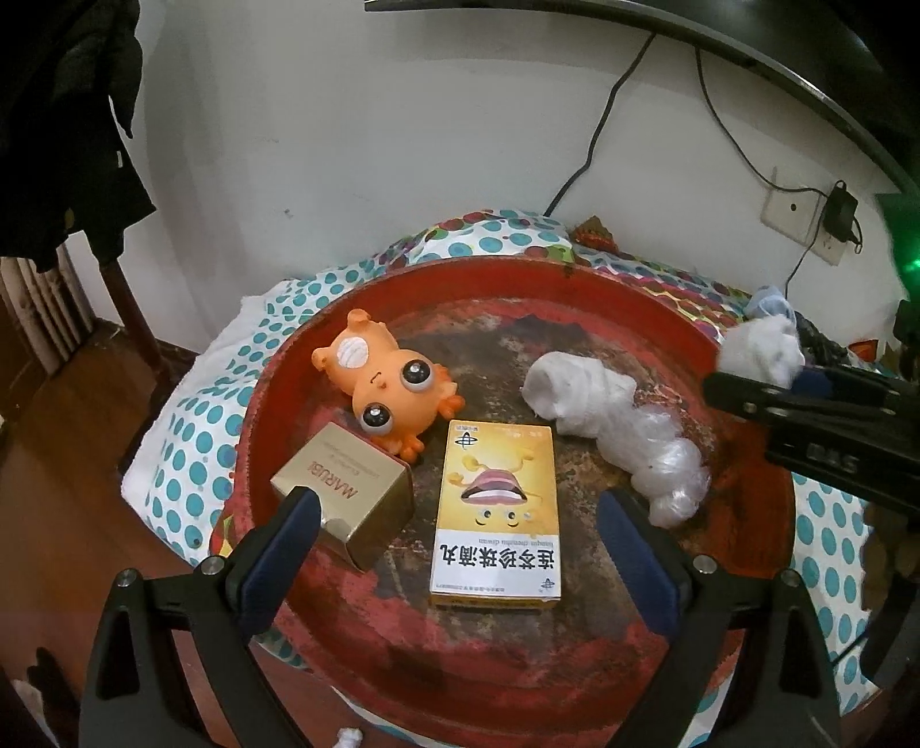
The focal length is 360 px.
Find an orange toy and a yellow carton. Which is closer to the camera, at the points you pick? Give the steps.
Orange toy: pixel (391, 392), depth ≈ 17.1 cm
Yellow carton: pixel (498, 507), depth ≈ 14.0 cm
Depths: 14.0 < 17.1
Closer: yellow carton
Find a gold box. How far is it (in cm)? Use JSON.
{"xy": [351, 489], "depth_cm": 12.8}
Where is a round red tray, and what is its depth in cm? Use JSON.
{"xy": [748, 518], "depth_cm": 15.2}
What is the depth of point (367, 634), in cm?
12.3
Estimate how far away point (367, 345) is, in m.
0.19
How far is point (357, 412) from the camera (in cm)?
17.6
